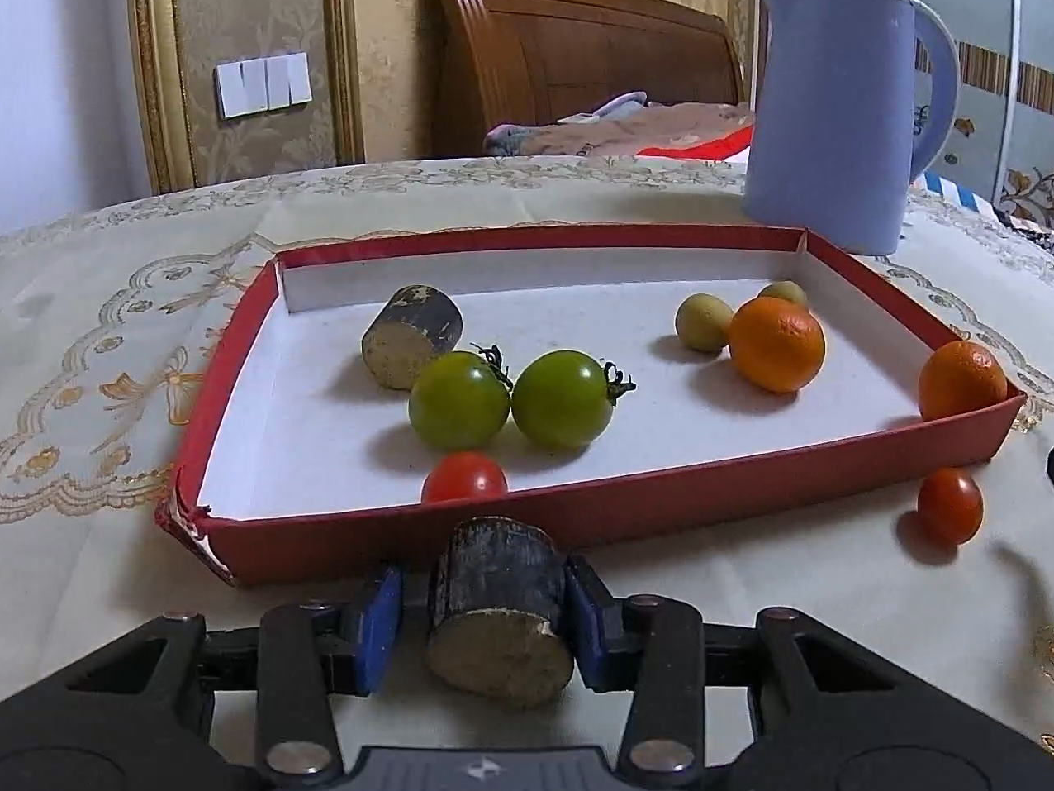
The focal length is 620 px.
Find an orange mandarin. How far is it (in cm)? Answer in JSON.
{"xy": [777, 345], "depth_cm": 23.0}
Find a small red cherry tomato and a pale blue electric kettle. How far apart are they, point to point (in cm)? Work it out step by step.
Small red cherry tomato: at (465, 478), depth ≈ 17.5 cm
Pale blue electric kettle: at (839, 117), depth ≈ 38.1 cm
Offset in the image plane ≈ 38.3 cm
Depth offset = 38.1 - 17.5 = 20.6 cm
Straight-line distance = √(offset in the image plane² + depth offset²) = √(38.3² + 20.6²) = 43.5 cm
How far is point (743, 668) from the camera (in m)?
0.09
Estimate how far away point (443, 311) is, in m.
0.25
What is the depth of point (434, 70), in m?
1.17
